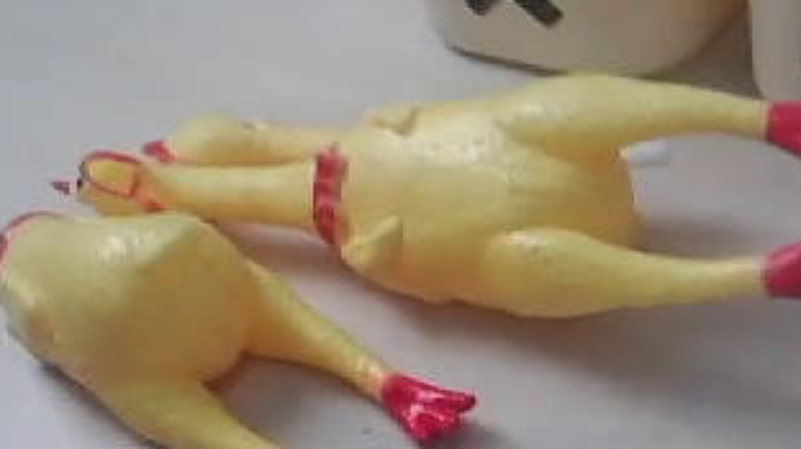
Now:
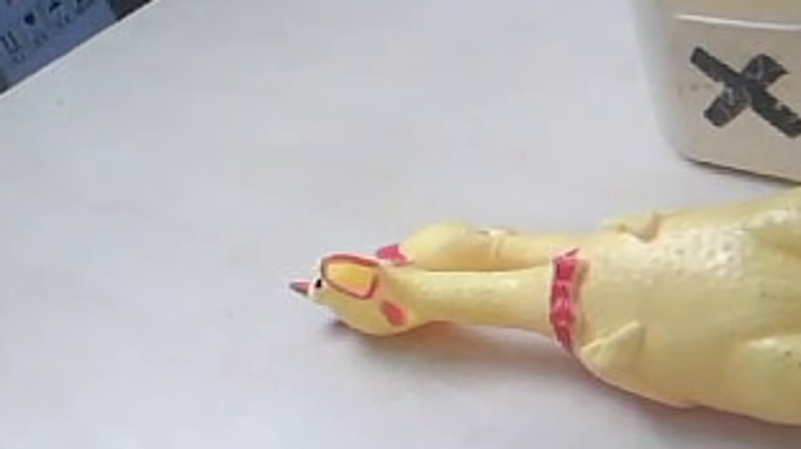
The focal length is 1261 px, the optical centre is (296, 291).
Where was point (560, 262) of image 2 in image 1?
[322, 159]
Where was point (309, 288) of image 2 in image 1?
[70, 187]
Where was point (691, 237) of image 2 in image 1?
[446, 131]
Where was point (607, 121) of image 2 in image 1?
[374, 7]
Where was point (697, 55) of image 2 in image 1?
out of view
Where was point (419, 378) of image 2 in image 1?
hidden
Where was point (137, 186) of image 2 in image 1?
out of view
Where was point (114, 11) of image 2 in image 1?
out of view
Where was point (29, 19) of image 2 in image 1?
out of view
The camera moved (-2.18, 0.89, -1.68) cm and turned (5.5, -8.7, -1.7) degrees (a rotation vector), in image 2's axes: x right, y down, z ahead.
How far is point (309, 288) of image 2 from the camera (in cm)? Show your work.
Same point in image 1: (70, 187)
Lens distortion: small
With the camera's turn undone = (70, 187) rotated by (-5.5, 8.7, 1.7) degrees = (266, 305)
Parallax in x = 266 − 309 = -43 px
Pixels from centre = 266 − 296 = -30 px
Depth = (focal length × move right − pixels from centre × move ahead) / parallax = (1261 × (-2.18) − (-30) × (-1.68)) / (-43) = (-2748.98 − 50.4) / (-43) = -2799.38 / (-43) = 65.1 cm
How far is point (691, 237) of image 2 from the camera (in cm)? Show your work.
Same point in image 1: (446, 131)
Lens distortion: small
With the camera's turn undone = (446, 131) rotated by (-5.5, 8.7, 1.7) degrees = (647, 258)
Parallax in x = 647 − 691 = -44 px
Pixels from centre = 647 − 296 = 351 px
Depth = (focal length × move right − pixels from centre × move ahead) / parallax = (1261 × (-2.18) − 351 × (-1.68)) / (-44) = (-2748.98 − (-589.68)) / (-44) = -2159.3 / (-44) = 49.1 cm
